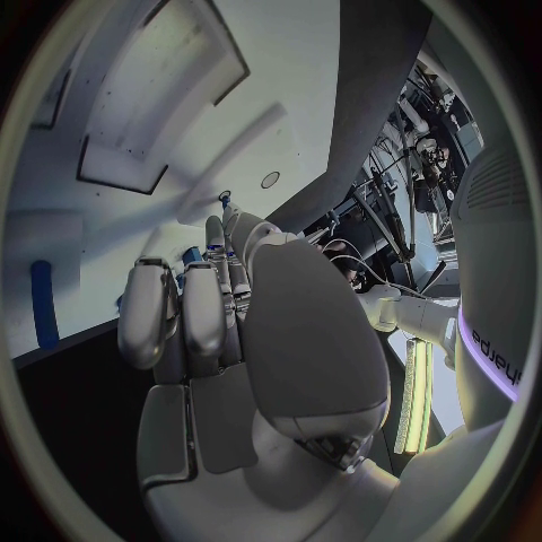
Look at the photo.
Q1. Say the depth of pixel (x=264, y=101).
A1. 7.3 cm

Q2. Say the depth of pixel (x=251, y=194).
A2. 15.5 cm

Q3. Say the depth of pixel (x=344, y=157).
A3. 21.5 cm

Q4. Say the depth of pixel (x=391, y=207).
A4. 52.2 cm

